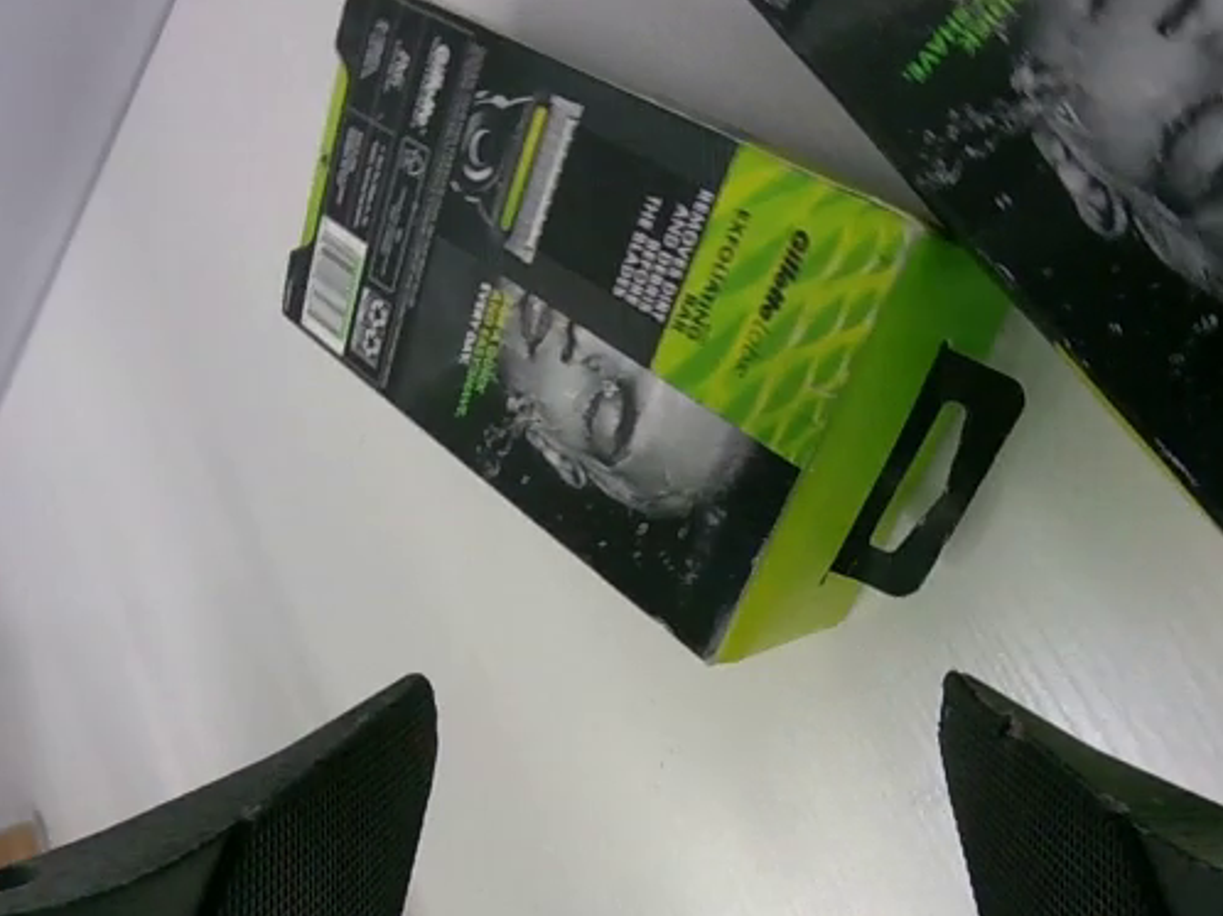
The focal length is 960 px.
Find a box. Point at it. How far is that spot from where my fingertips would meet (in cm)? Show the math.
Where the fingertips would meet: at (683, 701), depth ≈ 14.9 cm
Box: at (691, 349), depth ≈ 19.6 cm
Ahead = object depth - fingertip depth = 19.6 - 14.9 = 4.7 cm
Right of the fingertips ≈ 0.1 cm
Down from the fingertips ≈ -6.5 cm
Distance = sqrt(ahead^2 + right^2 + down^2) = sqrt(4.7^2 + 0.1^2 + (-6.5)^2) = 8.0 cm
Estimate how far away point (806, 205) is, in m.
0.176
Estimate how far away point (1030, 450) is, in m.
0.210
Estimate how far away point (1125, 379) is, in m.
0.147
